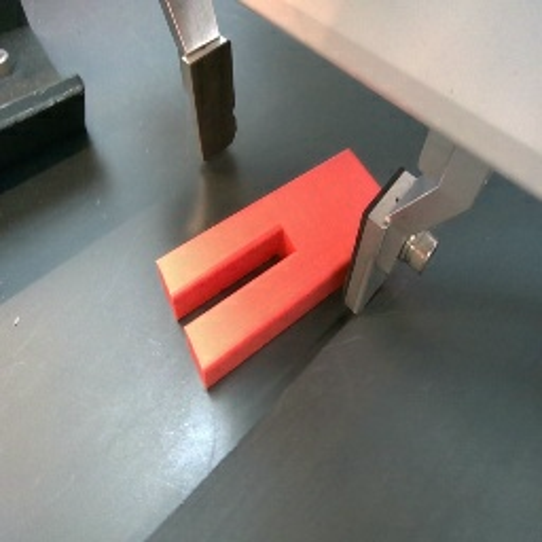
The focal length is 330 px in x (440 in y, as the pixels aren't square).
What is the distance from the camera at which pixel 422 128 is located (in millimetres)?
198

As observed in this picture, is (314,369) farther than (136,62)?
No

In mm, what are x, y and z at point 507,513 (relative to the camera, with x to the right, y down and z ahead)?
(47, 35, 63)

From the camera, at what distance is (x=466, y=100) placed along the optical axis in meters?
0.062

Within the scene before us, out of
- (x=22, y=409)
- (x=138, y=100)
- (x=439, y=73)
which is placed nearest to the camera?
(x=439, y=73)

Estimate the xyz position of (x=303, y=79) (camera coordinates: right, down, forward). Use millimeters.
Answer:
(24, -90, 207)

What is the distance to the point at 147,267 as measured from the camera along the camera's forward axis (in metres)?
0.143

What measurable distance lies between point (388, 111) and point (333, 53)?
0.464ft

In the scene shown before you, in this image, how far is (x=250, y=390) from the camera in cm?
12.6

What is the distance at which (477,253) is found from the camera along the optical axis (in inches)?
4.93

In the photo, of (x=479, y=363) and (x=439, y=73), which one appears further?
(x=479, y=363)

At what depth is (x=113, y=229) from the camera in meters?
0.150

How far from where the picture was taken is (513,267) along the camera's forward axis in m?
0.111

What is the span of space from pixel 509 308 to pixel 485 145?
0.180 feet

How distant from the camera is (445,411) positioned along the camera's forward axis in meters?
0.084

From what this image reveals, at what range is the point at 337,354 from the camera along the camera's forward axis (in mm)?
117

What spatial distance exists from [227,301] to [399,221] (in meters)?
0.063

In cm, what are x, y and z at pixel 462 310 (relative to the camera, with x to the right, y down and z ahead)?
(6.4, 1.0, 10.7)

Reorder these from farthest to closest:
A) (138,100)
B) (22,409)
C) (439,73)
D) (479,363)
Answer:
(138,100), (22,409), (479,363), (439,73)

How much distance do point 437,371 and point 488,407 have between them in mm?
15

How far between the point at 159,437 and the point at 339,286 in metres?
0.082

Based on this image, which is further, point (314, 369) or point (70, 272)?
point (70, 272)

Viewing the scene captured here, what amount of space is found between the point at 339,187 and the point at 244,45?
0.116m
